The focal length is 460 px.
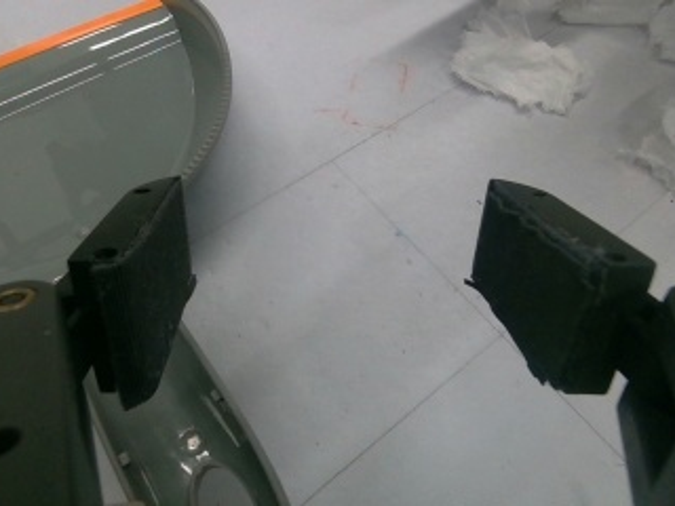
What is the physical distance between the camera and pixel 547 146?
200mm

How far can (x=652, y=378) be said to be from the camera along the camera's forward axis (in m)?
0.072

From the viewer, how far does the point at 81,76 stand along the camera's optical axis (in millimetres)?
201

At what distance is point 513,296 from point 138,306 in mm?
77

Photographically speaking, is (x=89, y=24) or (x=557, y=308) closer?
(x=557, y=308)

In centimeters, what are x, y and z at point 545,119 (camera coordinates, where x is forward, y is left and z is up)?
(20.7, -9.1, 5.9)

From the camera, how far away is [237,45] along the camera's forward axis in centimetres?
22.1

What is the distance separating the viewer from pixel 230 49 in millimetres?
219

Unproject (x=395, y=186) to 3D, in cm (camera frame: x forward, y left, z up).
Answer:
(18.6, -2.3, 2.7)

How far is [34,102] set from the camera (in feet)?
0.635

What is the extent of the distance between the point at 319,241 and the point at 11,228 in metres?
0.117

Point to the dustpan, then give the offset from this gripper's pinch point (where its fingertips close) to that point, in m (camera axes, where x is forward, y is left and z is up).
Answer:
[17,178], offset (0.067, 0.126, 0.026)

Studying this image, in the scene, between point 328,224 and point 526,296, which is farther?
point 328,224

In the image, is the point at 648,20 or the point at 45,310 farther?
the point at 648,20

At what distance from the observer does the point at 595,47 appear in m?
0.230

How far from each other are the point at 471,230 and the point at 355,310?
0.184ft

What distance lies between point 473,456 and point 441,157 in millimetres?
115

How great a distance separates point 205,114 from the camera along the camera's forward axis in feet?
0.605
